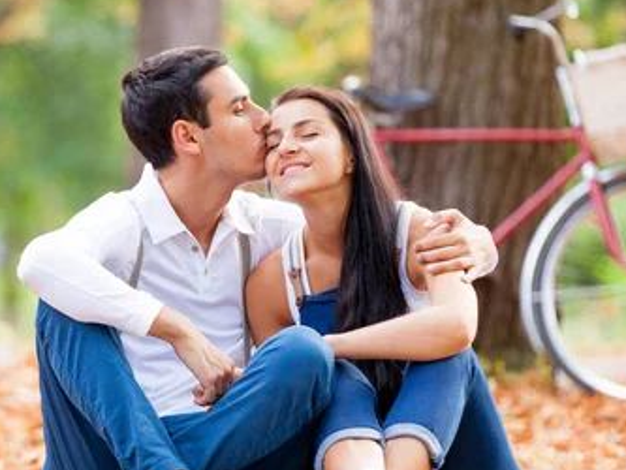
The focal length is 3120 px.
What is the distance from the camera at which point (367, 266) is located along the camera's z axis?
7599mm

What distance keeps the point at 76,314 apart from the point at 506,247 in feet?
19.3

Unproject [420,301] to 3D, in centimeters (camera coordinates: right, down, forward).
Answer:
(26, 16, 768)

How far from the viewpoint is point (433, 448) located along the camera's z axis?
22.5ft

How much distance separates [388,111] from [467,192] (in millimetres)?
469

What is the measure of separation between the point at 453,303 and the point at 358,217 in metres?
0.54

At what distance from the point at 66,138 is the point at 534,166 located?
24.8 meters

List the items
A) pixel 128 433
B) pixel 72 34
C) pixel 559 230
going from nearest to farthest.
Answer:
1. pixel 128 433
2. pixel 559 230
3. pixel 72 34

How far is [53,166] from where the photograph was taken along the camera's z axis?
37.3 metres

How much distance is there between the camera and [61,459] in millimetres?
7629

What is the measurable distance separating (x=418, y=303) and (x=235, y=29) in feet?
79.3

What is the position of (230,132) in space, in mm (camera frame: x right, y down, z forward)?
(-211, -261, 7928)

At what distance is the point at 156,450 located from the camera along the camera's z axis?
697 cm

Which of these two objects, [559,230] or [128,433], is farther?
[559,230]

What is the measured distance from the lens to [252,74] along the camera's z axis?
35.0 m

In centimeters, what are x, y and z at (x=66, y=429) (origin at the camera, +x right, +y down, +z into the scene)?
(-60, 47, 752)

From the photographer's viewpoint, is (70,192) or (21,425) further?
(70,192)

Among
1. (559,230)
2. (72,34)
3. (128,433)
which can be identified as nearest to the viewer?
(128,433)

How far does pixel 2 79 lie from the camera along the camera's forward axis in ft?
128

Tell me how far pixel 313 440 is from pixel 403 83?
6.01 metres

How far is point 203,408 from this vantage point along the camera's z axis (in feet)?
25.5

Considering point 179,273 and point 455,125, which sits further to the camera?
point 455,125

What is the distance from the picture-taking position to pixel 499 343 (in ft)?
42.7
